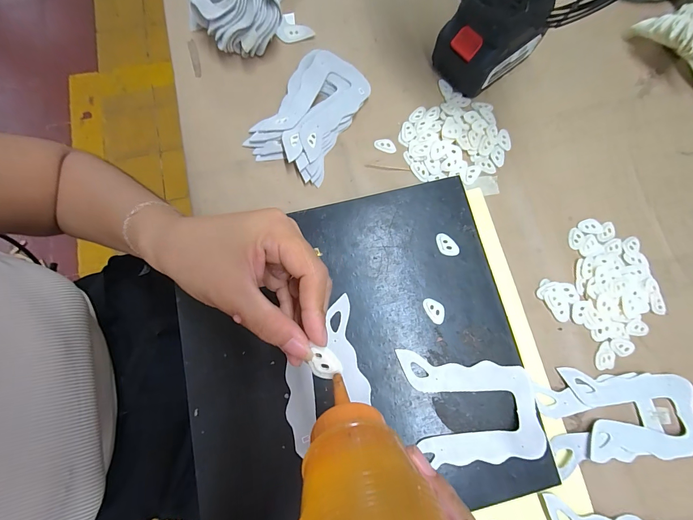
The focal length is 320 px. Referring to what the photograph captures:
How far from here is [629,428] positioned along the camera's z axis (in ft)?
0.984

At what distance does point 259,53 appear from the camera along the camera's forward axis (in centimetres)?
37.8

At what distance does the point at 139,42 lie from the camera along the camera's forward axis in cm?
124.5

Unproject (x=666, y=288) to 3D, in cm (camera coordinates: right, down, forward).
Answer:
(34.0, 3.0, 33.6)

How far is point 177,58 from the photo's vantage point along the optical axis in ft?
1.232

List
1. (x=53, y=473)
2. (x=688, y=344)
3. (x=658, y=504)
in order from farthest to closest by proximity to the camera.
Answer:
(x=688, y=344), (x=658, y=504), (x=53, y=473)

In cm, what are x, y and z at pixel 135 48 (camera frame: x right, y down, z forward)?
(-83.0, -83.0, 124.4)

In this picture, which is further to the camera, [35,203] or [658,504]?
[658,504]

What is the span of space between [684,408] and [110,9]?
77.59 inches

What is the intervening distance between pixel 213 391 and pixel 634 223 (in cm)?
47.1

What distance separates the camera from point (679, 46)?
1.179 ft

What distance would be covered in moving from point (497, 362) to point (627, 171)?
28.0 centimetres

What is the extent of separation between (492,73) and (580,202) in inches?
6.94

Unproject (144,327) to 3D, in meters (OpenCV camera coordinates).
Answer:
(-0.229, 0.077, 0.359)

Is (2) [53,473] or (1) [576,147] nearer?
(2) [53,473]

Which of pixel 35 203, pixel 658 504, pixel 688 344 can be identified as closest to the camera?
pixel 35 203

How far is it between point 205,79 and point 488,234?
0.376 meters

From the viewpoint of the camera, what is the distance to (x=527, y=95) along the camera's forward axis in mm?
381

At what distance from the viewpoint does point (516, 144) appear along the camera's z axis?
37.0 centimetres

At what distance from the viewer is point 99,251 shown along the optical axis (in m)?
0.442

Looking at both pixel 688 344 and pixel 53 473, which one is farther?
pixel 688 344

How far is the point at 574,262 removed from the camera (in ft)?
1.110

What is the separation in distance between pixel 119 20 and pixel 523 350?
1.788 meters
